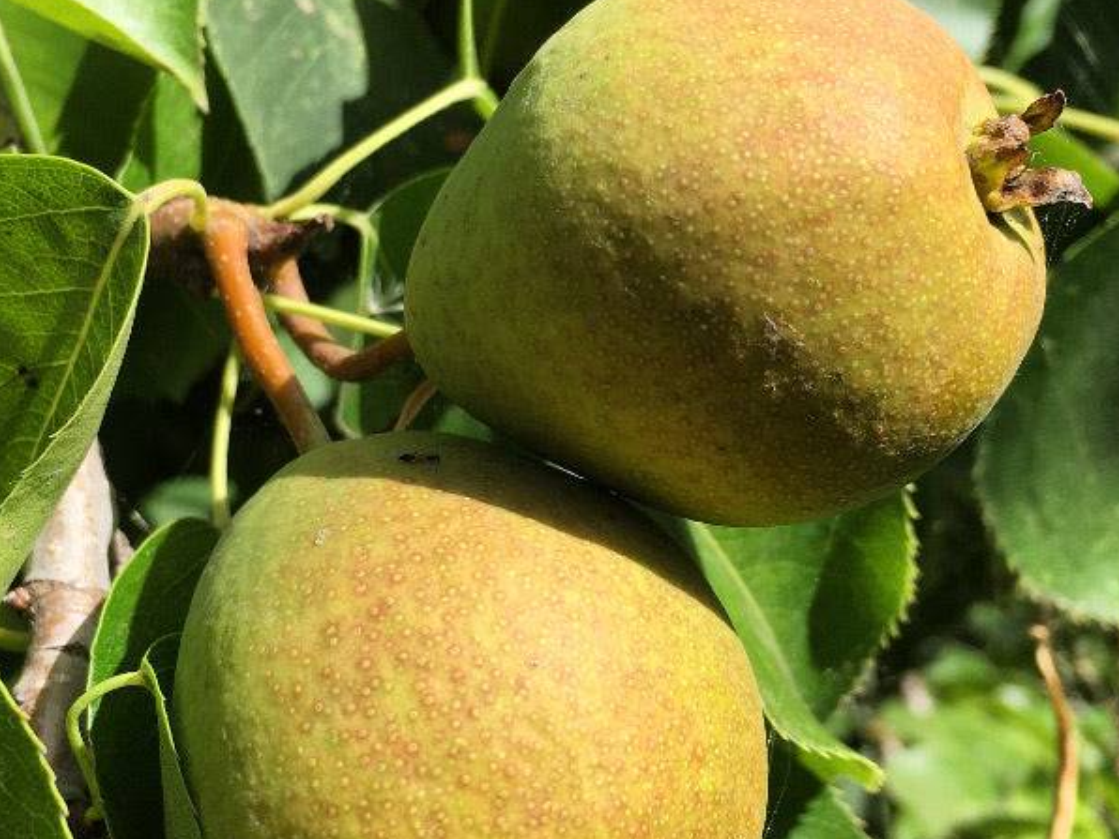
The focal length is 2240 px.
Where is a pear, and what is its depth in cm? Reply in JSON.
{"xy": [738, 243], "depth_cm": 22.8}
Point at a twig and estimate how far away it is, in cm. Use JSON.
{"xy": [66, 616], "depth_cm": 26.1}
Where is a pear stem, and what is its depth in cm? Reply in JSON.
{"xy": [258, 327], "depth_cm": 26.6}
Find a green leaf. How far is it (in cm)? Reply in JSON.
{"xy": [137, 727], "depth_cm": 24.8}
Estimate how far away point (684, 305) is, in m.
0.23
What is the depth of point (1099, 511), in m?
0.36
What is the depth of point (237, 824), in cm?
22.7
